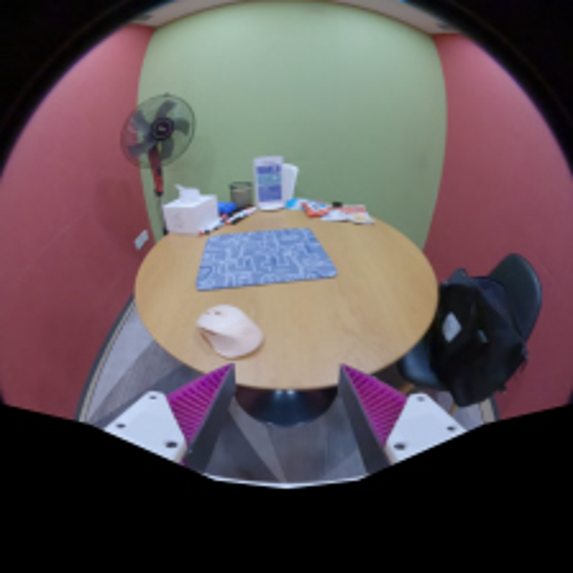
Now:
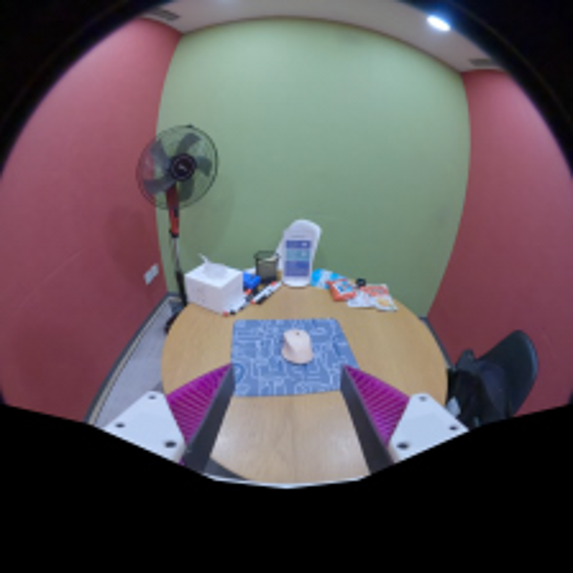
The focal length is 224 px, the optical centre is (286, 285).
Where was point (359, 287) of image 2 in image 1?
[335, 207]
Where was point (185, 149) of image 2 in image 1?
[163, 114]
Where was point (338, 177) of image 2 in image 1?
[314, 124]
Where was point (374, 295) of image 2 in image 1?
[351, 212]
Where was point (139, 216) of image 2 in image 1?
[126, 185]
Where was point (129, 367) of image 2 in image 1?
[124, 331]
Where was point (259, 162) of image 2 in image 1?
[235, 119]
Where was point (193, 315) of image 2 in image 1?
[170, 240]
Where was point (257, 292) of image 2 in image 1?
[231, 216]
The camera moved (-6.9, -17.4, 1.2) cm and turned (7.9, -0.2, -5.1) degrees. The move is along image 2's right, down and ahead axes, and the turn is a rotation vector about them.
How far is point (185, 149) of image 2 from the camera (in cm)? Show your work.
Match in image 1: (163, 114)
Lens distortion: too large to triangulate
Estimated depth: about 87.4 cm
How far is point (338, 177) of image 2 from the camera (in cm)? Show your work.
Match in image 1: (314, 124)
Lens distortion: too large to triangulate
Estimated depth: about 132.7 cm
